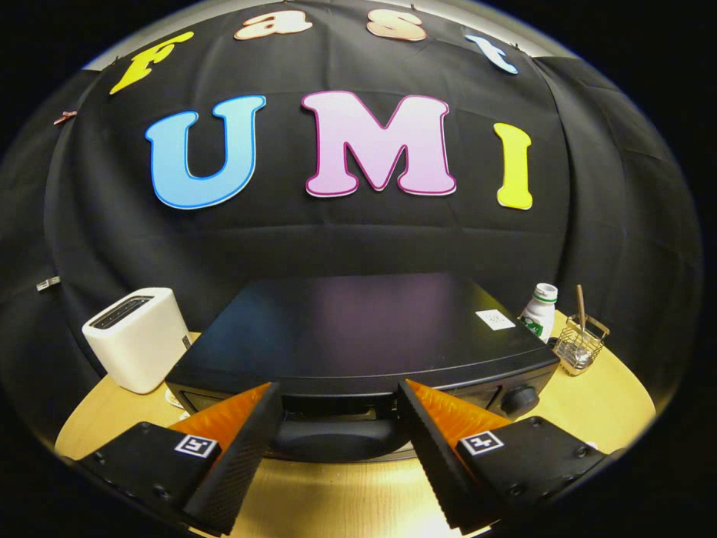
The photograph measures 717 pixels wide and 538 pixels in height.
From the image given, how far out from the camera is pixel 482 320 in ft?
0.71

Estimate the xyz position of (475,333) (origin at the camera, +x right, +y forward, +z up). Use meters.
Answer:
(0.101, 0.195, -0.062)

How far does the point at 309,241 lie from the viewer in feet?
1.86

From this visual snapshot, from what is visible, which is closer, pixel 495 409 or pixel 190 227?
pixel 495 409

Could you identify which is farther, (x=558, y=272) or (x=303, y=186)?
(x=558, y=272)

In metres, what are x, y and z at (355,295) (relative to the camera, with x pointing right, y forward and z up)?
(-0.004, 0.276, -0.033)

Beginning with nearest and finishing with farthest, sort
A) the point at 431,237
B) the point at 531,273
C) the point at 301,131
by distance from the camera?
1. the point at 301,131
2. the point at 431,237
3. the point at 531,273

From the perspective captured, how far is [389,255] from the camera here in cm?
61.2

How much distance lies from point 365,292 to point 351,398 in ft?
0.53

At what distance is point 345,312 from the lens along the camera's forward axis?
236 mm

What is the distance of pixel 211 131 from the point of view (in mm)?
433

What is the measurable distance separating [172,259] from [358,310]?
1.797ft

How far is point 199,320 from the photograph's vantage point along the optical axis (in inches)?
22.86

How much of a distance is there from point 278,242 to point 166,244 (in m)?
0.30

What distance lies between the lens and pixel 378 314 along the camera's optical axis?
232mm

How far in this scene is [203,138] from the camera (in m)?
0.43

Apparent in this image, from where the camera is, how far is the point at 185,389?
0.13 m

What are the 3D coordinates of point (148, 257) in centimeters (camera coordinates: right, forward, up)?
(-54.6, 49.3, 4.4)

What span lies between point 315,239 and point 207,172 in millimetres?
324

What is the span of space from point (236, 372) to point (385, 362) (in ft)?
0.35

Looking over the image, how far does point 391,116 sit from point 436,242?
0.38 metres

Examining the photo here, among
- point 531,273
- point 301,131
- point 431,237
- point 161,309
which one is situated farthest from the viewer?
point 531,273

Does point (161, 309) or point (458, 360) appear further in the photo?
point (161, 309)
